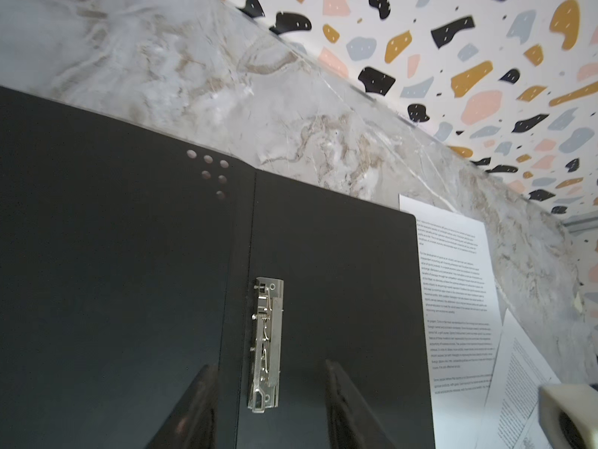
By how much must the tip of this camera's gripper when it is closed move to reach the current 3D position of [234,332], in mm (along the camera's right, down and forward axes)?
(-43, 28, 108)

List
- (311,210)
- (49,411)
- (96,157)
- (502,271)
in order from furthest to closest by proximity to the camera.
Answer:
(502,271)
(311,210)
(96,157)
(49,411)

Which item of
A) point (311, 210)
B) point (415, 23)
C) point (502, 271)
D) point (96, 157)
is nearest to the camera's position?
point (96, 157)

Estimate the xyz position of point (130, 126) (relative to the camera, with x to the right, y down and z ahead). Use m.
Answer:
(-0.142, -0.076, 0.199)

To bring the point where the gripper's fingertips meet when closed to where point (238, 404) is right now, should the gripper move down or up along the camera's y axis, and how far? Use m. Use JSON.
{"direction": "down", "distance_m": 0.077}

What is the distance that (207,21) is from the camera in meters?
0.274

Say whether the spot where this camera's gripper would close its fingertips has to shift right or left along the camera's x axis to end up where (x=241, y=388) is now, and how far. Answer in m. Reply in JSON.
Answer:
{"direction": "left", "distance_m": 0.036}

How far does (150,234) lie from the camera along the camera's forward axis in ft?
0.607

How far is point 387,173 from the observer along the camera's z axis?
1.215ft

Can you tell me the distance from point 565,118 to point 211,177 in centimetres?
55.7

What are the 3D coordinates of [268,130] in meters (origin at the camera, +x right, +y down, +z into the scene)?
(-0.036, -0.096, 0.279)

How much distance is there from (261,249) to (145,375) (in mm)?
126

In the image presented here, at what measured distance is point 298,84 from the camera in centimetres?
32.2

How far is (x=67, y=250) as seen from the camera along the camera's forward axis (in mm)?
157

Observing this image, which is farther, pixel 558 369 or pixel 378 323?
pixel 558 369

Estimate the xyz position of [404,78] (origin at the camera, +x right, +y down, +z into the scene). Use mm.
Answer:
(155, -202, 405)

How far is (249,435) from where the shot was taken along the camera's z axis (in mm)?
185

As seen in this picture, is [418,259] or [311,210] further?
[418,259]

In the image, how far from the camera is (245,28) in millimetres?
300

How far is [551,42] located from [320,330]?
434 millimetres

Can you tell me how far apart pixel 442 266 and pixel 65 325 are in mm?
422

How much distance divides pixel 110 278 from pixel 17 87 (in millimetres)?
150

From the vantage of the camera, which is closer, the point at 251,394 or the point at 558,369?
the point at 251,394

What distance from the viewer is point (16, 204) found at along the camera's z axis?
0.491ft

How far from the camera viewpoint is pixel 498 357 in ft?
1.292

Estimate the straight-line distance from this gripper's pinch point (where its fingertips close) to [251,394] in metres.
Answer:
0.128

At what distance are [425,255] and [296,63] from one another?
11.60 inches
